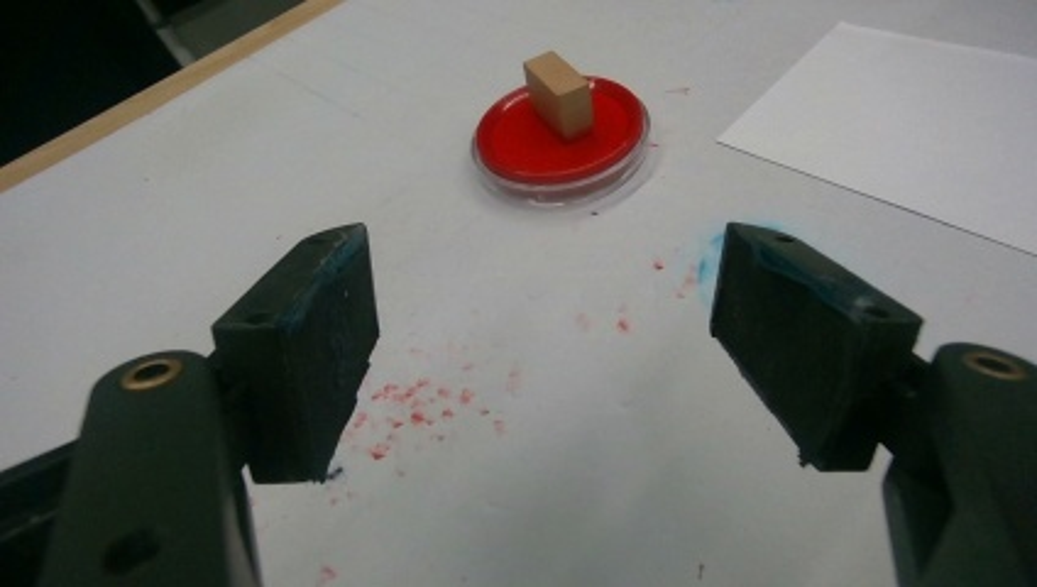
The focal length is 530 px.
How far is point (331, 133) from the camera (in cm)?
29.9
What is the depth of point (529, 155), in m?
0.230
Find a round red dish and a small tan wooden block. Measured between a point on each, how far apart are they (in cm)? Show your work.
Round red dish: at (524, 152), depth ≈ 23.2 cm
Small tan wooden block: at (558, 89), depth ≈ 21.4 cm
Offset in the image plane ≈ 2.5 cm
Depth offset = 23.2 - 21.4 = 1.8 cm
Distance = √(offset in the image plane² + depth offset²) = √(2.5² + 1.8²) = 3.1 cm
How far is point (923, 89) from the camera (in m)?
0.228
